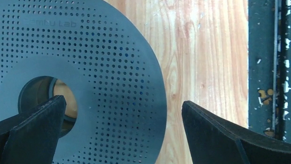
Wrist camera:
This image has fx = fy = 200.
Operator: What lateral offset do the fingertips have to make up to be aligned with the black rail located at (284, 56)? Round it. Don't use digits.
Robot: six inches right
Operator: How far from the tips of my gripper is the flat-lying spool located at (109, 41)? Round it. Don't use digits.
Robot: two inches
Operator: gripper pushed 1 inch where it points... still short of the black rail located at (284, 56)? Yes or no?
Robot: yes
